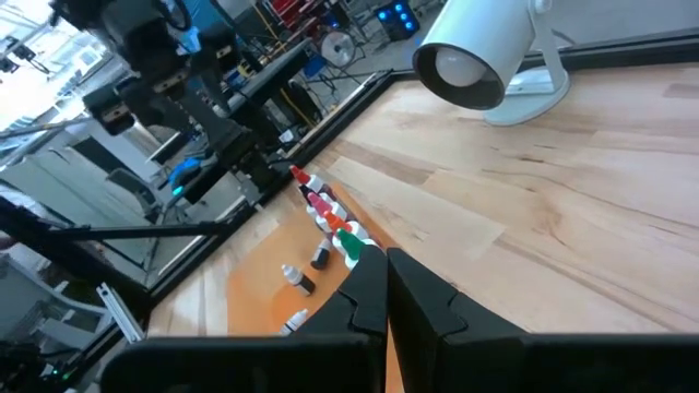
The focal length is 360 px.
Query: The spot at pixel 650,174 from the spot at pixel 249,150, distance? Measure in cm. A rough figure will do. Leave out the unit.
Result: 65
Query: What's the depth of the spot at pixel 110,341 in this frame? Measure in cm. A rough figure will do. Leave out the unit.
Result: 72
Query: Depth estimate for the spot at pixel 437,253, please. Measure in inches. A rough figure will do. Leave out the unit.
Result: 14
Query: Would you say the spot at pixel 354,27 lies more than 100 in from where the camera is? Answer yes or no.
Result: Yes.
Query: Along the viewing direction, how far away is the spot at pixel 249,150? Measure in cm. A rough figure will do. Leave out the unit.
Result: 74
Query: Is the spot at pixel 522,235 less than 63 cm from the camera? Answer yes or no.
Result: Yes.
